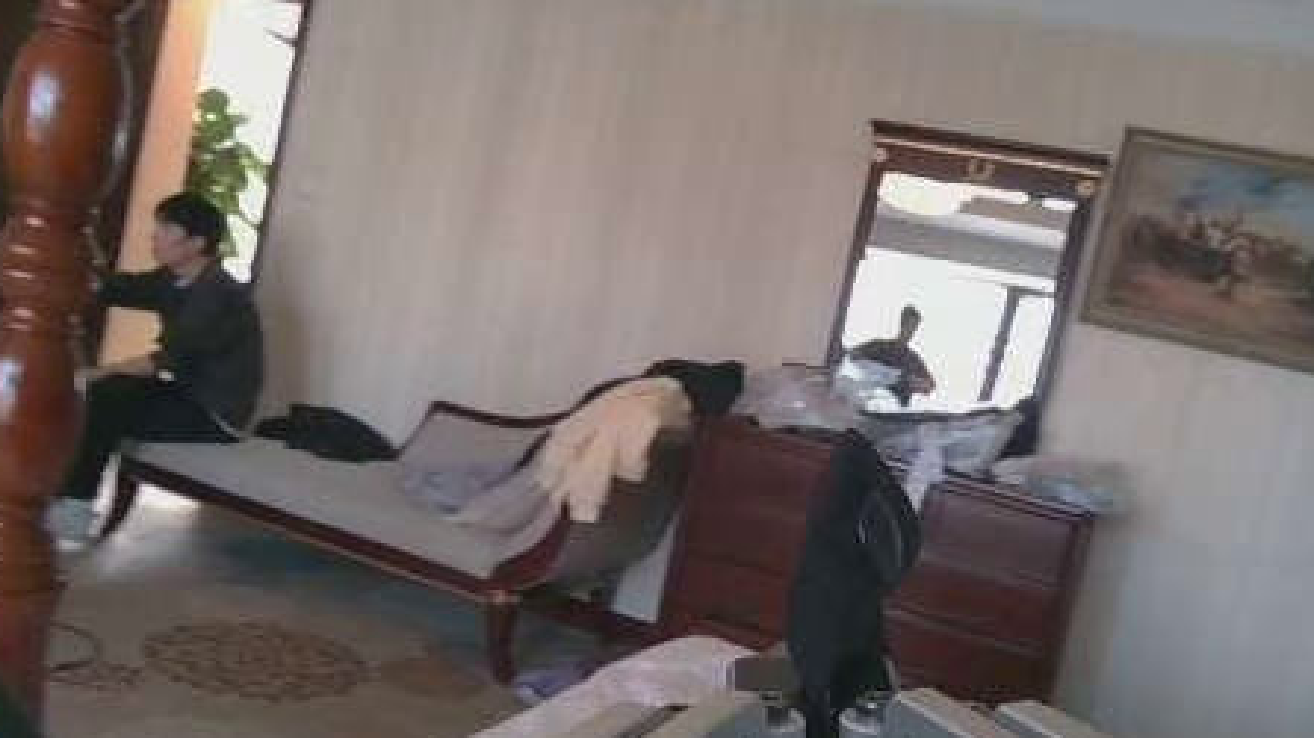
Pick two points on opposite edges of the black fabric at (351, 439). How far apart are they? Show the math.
True size ≈ 46.3 cm
Opposite edges: (273, 416), (395, 453)
Apparent size = √((395 − 273)² + (453 − 416)²) = 127 px
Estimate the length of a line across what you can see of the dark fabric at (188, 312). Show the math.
True size ≈ 50.7 cm
Opposite edges: (148, 272), (260, 384)
Apparent size = √((260 − 148)² + (384 − 272)²) = 158 px
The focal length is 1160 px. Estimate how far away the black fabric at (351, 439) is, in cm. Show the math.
Depth = focal length × true size ÷ apparent size = 1160 × 46.3 ÷ 127 = 422.9 cm
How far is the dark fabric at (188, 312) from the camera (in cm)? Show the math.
Depth = focal length × true size ÷ apparent size = 1160 × 50.7 ÷ 158 = 372.2 cm
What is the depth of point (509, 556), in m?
3.383
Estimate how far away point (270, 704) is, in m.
2.844
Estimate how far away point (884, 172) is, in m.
3.739
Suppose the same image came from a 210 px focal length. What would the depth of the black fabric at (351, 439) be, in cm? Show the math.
Depth = focal length × true size ÷ apparent size = 210 × 46.3 ÷ 127 = 76.6 cm
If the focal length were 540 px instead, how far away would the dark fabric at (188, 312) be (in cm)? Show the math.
Depth = focal length × true size ÷ apparent size = 540 × 50.7 ÷ 158 = 173.3 cm
